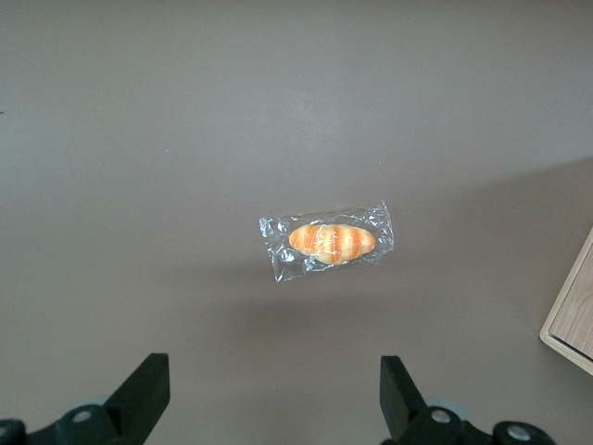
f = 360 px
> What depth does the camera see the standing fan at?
I can't answer that: there isn't a standing fan in the photo.
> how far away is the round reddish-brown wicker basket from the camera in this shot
I can't see the round reddish-brown wicker basket here.
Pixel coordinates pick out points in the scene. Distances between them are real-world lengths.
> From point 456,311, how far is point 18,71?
Around 0.776 metres.
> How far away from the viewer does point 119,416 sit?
I'd estimate 0.113 metres.
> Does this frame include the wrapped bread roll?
yes
